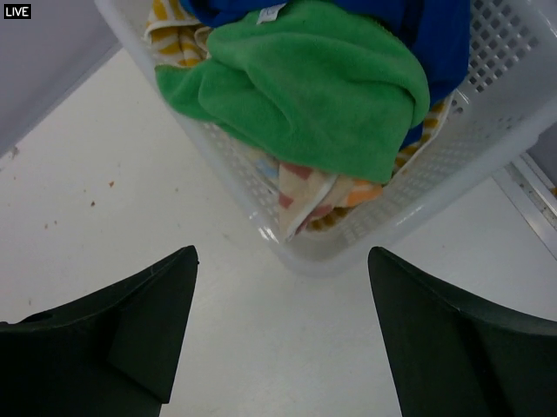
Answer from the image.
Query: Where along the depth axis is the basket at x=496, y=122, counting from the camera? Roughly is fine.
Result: ~28 centimetres
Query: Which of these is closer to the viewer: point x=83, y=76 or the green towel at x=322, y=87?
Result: the green towel at x=322, y=87
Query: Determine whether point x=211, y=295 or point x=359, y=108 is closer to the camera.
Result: point x=359, y=108
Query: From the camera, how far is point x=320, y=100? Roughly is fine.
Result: ~23 centimetres
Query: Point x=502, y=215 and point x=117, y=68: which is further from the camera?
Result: point x=117, y=68
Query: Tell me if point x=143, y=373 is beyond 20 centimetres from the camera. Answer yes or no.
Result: no
